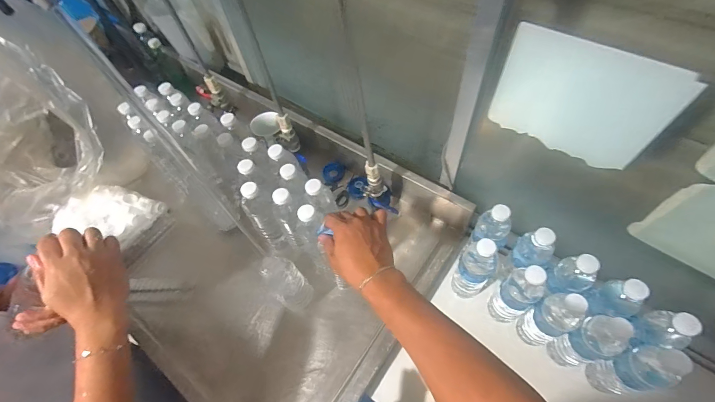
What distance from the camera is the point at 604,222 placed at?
0.621 m

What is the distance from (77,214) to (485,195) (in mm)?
946

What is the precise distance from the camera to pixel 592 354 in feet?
1.794

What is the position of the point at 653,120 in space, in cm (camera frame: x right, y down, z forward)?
(36.3, -9.8, 40.8)

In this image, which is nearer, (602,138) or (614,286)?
(602,138)

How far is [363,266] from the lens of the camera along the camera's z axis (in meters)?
0.454

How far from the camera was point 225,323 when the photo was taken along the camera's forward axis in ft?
2.419

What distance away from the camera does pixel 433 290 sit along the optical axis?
750 mm

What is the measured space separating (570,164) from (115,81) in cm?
106.3

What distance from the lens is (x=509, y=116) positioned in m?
0.531

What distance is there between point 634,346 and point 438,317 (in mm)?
414

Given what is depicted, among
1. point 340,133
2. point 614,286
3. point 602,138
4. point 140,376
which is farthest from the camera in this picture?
point 340,133

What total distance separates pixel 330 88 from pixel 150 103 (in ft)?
1.411

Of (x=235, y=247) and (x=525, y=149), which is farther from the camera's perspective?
(x=235, y=247)

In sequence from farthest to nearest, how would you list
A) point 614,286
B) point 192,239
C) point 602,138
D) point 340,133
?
1. point 340,133
2. point 192,239
3. point 614,286
4. point 602,138

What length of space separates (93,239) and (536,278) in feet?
2.146

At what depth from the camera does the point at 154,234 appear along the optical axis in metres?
0.828

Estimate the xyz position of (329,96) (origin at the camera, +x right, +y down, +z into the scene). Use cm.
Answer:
(-7.5, -28.0, 89.4)

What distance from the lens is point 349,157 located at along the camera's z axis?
2.832ft

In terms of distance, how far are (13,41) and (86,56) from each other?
118mm

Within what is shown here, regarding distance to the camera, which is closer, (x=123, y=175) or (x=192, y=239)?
(x=192, y=239)

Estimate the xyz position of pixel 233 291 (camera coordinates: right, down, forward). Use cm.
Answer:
(-28.2, 20.5, 75.5)

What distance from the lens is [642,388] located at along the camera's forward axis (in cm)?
51.8
